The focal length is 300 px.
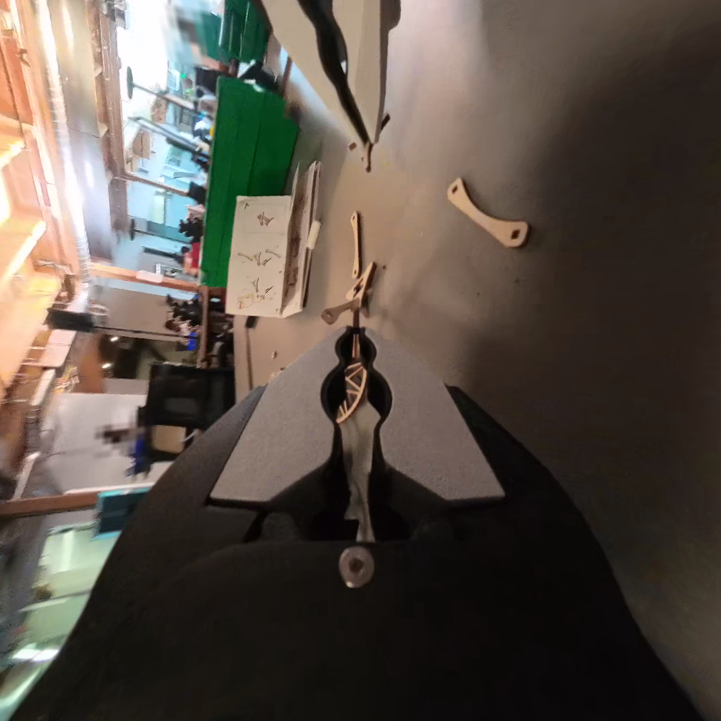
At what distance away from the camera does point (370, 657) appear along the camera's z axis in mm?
41

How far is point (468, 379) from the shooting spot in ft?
0.435

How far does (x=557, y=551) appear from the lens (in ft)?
0.184

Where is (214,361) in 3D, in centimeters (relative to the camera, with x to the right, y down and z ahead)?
(-190.2, 0.7, 395.4)

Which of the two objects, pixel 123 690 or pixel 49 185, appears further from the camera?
pixel 49 185

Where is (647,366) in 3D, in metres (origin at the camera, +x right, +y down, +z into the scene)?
(0.077, 0.002, 0.081)

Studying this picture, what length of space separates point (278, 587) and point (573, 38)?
0.599ft

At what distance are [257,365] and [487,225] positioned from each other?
47.6cm

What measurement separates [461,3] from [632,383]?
0.208 metres

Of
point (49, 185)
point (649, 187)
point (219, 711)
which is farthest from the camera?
point (49, 185)

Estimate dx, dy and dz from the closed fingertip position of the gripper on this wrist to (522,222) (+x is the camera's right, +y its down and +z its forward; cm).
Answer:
(6.0, -3.6, -3.9)

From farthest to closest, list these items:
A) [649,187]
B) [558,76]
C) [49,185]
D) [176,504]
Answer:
[49,185], [558,76], [649,187], [176,504]

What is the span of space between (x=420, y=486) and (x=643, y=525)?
0.063m

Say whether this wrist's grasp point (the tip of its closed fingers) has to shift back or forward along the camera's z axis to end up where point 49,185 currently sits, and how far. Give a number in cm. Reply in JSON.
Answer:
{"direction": "forward", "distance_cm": 461.1}

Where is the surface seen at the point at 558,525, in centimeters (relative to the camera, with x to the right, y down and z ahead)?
(3.9, 3.3, 6.0)

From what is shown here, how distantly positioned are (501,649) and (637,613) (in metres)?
0.068

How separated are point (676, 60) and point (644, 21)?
2.0cm

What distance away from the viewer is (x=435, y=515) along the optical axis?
0.210ft

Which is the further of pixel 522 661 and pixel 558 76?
pixel 558 76

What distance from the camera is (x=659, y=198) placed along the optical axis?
0.270 ft

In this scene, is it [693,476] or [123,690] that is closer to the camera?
[123,690]

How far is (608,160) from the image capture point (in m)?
0.094

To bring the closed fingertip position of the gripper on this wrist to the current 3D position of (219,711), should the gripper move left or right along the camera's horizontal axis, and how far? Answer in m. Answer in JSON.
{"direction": "left", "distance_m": 0.017}

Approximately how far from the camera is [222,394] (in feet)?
7.149

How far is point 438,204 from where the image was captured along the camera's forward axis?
160 mm

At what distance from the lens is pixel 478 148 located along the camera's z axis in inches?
5.46

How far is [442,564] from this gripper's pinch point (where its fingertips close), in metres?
0.114
